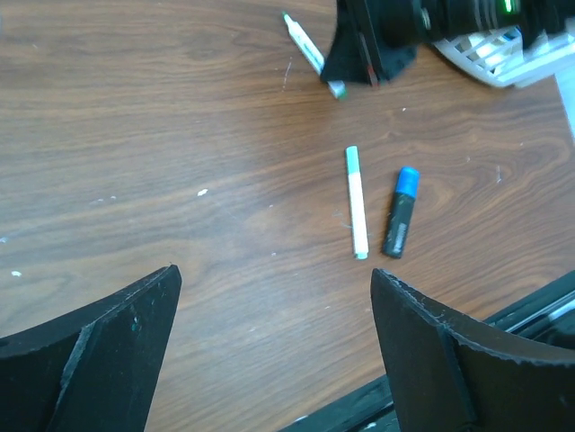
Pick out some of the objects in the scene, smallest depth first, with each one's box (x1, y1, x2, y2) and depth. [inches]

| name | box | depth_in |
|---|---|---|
| white marker with teal cap | [346, 146, 368, 259] | 14.8 |
| black marker with blue cap | [383, 166, 420, 258] | 15.6 |
| white plastic basket | [436, 21, 575, 87] | 18.3 |

